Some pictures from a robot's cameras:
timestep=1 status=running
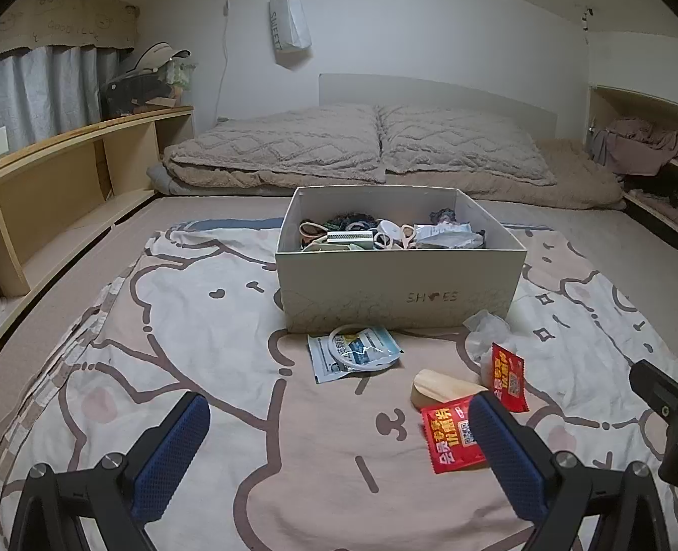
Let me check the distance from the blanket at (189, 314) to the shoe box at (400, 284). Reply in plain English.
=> Going straight from the blanket at (189, 314) to the shoe box at (400, 284) covers 0.287 metres.
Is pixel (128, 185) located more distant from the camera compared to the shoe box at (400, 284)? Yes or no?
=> yes
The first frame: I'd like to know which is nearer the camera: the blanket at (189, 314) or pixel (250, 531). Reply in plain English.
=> Checking the blanket at (189, 314) against pixel (250, 531), the one with less depth is pixel (250, 531).
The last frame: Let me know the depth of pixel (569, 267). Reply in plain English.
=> From where the picture was taken, pixel (569, 267) is about 0.516 metres away.
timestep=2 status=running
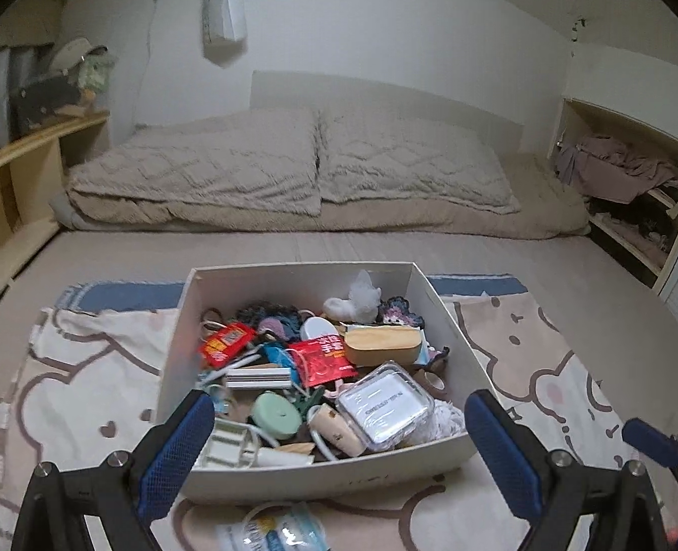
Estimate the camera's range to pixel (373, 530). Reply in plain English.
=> In this image, the depth of pixel (373, 530) is roughly 0.223 metres.
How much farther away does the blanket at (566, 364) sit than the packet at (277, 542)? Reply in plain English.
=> Compared with the packet at (277, 542), the blanket at (566, 364) is farther from the lens by 0.227 metres.
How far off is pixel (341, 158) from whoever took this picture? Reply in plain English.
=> Pixel (341, 158) sits 0.806 metres from the camera.
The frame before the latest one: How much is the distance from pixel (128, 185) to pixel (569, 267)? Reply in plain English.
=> Measured point to point, pixel (128, 185) and pixel (569, 267) are 1.377 metres apart.
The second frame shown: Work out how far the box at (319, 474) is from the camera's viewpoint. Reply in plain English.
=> The box at (319, 474) lies at roughly 0.200 metres from the camera.
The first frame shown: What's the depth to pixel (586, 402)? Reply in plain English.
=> The depth of pixel (586, 402) is 0.252 metres.
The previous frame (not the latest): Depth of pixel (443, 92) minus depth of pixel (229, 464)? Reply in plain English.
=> The difference in camera distance, pixel (443, 92) minus pixel (229, 464), is 0.901 metres.
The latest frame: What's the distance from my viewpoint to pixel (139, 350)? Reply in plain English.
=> The depth of pixel (139, 350) is 0.365 metres.
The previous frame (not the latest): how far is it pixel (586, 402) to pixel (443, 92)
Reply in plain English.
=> Pixel (586, 402) and pixel (443, 92) sit about 1.284 metres from each other.
